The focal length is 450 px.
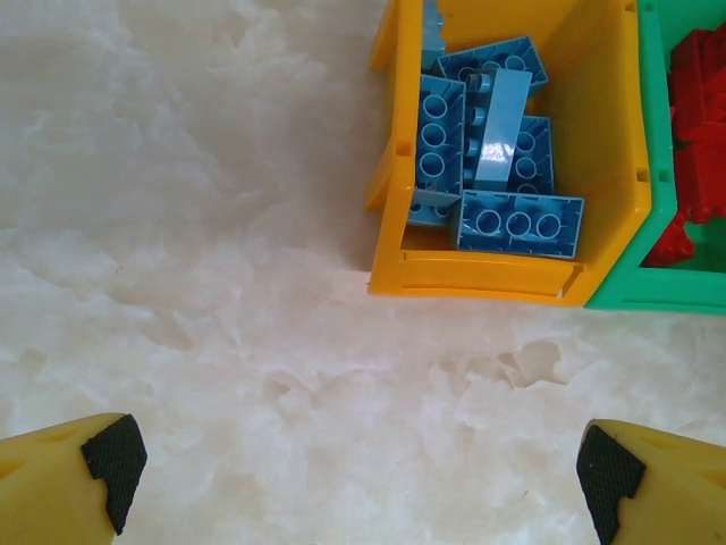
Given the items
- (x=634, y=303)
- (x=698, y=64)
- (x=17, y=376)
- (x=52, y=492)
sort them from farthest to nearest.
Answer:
(x=698, y=64) → (x=634, y=303) → (x=17, y=376) → (x=52, y=492)

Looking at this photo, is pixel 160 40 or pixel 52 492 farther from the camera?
pixel 160 40

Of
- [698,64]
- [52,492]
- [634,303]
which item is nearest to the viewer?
[52,492]

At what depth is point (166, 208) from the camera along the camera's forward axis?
0.243 m

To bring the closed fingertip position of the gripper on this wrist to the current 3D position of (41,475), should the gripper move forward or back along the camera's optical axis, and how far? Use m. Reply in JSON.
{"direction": "back", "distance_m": 0.027}

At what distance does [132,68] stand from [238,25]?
0.067 m

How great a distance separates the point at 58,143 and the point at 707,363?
410 millimetres

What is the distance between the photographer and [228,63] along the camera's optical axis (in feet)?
0.857

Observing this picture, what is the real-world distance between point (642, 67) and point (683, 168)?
0.093 m

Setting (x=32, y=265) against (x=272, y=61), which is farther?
(x=272, y=61)

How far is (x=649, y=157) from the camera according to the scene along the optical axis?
20.7 centimetres

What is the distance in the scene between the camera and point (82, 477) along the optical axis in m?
0.076

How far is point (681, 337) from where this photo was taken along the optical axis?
0.931ft

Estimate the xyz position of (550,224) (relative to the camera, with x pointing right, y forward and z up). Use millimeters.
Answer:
(102, 233, 27)

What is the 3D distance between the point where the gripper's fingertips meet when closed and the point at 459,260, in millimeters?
140

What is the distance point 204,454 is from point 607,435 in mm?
199

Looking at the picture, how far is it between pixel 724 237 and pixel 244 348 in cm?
30.6

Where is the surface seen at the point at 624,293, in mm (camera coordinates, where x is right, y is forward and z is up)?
(142, 234, -9)

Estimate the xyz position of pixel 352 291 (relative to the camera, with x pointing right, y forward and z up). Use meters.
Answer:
(-0.002, 0.253, -0.008)

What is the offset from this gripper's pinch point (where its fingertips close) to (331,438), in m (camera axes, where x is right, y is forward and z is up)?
(-0.013, 0.145, -0.053)

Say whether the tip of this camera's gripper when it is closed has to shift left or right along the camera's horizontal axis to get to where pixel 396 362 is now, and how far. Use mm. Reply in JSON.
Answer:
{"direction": "right", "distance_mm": 22}

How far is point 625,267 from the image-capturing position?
8.75 inches

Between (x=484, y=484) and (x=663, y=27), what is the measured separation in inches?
11.29

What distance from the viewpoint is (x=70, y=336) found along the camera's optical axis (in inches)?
8.86

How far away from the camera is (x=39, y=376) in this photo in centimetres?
22.0

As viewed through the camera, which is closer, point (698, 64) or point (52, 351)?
point (52, 351)

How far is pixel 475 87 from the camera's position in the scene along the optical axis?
0.754 ft
